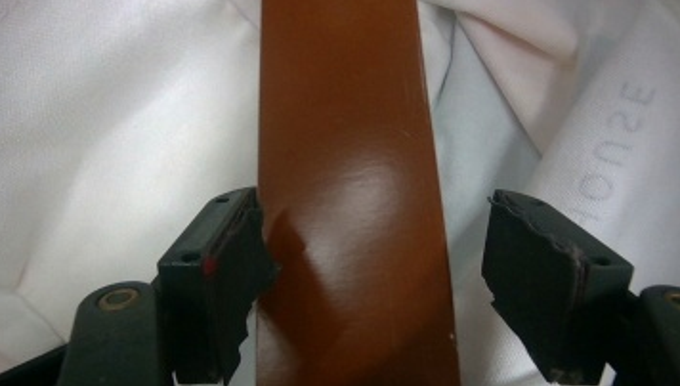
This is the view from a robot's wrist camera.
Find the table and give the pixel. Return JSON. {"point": null}
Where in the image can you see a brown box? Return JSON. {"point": [356, 216]}
